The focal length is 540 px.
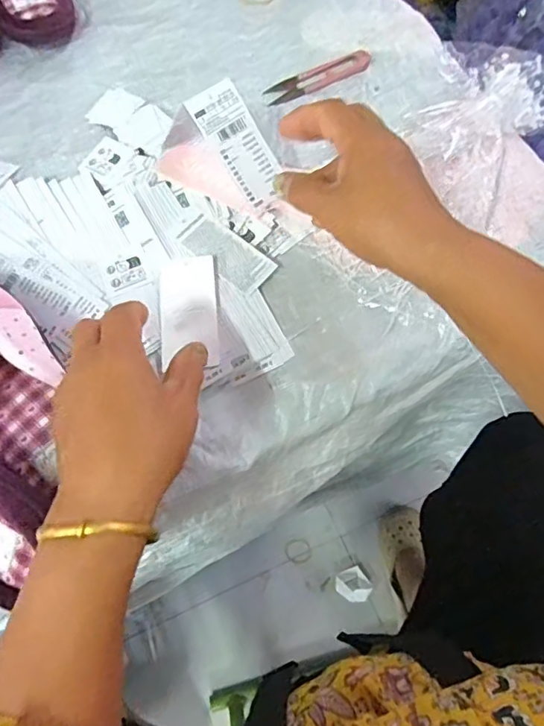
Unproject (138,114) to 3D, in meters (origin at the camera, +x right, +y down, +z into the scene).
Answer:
(-0.126, -0.233, 0.508)

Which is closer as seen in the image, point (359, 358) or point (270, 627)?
point (359, 358)

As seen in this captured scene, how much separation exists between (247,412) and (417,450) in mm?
404

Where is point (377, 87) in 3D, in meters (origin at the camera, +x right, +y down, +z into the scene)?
(0.099, -0.260, 0.510)

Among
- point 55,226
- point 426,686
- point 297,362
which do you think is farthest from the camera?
point 55,226

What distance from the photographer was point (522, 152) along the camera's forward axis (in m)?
0.47

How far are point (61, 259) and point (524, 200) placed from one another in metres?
0.39

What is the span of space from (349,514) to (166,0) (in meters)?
0.73

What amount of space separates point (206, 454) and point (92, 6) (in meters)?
0.48

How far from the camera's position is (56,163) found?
493 millimetres

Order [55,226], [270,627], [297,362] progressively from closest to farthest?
[297,362], [55,226], [270,627]

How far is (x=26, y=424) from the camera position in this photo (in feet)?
1.24

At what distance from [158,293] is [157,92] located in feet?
0.72

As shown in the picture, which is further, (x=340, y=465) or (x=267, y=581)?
(x=267, y=581)

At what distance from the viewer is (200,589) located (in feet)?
2.80

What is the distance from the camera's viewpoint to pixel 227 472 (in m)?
0.39

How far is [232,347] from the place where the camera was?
41.4 cm

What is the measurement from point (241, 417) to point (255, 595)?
1.770ft

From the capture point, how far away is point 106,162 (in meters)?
0.49

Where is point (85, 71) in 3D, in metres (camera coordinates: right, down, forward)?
(-0.183, -0.286, 0.530)

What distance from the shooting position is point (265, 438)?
1.307ft

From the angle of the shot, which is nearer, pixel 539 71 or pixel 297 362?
pixel 297 362

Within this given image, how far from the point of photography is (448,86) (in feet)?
1.60
